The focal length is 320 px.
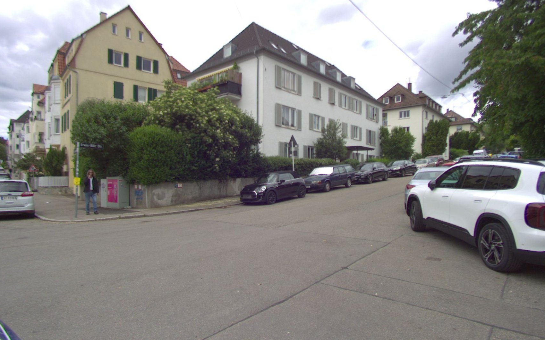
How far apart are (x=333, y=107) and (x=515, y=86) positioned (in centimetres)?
2259

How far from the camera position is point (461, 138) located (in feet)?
257

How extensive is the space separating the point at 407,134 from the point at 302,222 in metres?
34.0

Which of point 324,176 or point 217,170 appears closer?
point 217,170

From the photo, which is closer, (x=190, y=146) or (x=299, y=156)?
(x=190, y=146)

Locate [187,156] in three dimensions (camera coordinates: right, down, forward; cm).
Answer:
(-405, -62, 1503)

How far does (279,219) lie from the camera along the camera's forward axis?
31.7 ft

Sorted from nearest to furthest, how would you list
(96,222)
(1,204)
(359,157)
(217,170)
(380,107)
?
(96,222) < (1,204) < (217,170) < (359,157) < (380,107)

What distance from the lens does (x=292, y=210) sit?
11.4 meters

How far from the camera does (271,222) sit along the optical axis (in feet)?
29.7

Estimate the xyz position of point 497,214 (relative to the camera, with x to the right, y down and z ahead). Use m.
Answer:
(3.50, 0.67, 5.12)

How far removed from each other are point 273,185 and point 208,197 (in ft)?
12.7

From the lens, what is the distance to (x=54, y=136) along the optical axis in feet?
108

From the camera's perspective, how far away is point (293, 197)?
16.0 meters

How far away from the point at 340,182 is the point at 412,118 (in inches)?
1644

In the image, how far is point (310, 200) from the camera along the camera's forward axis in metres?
14.0

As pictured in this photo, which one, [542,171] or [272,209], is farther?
[272,209]

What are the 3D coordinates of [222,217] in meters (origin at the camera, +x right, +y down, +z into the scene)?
(-1.61, 1.49, 10.23)

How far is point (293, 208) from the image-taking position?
38.9 feet

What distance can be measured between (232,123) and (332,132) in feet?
43.2

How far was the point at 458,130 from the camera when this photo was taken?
78.9 meters

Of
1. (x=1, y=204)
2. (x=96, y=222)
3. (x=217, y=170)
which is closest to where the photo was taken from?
(x=96, y=222)

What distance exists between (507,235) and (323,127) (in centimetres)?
2379
